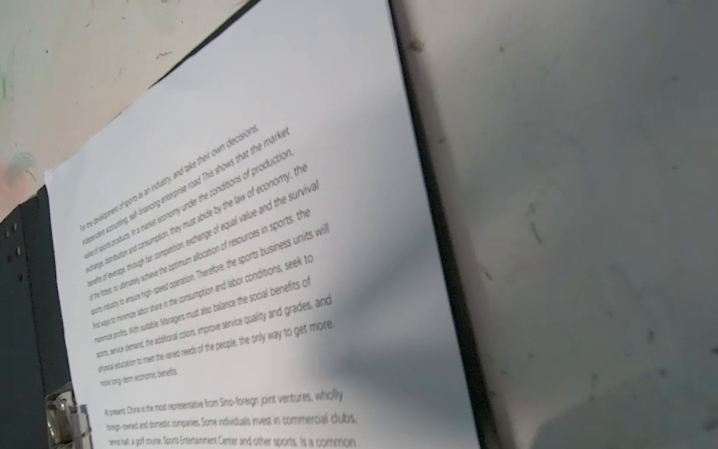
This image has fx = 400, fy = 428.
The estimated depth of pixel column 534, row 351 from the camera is 91 millimeters.
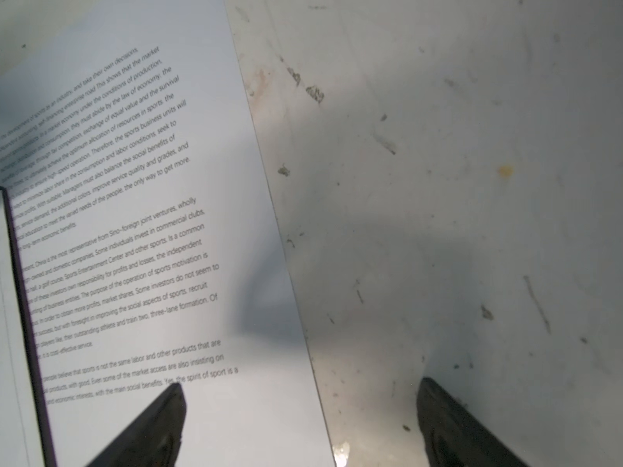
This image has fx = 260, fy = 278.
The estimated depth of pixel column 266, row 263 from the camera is 113 millimeters.
